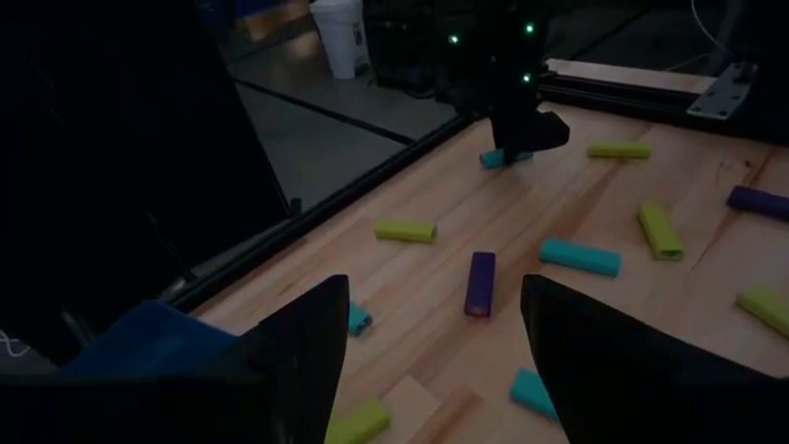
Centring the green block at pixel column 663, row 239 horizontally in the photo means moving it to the left.
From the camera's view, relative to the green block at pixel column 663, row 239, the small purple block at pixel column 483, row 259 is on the left.
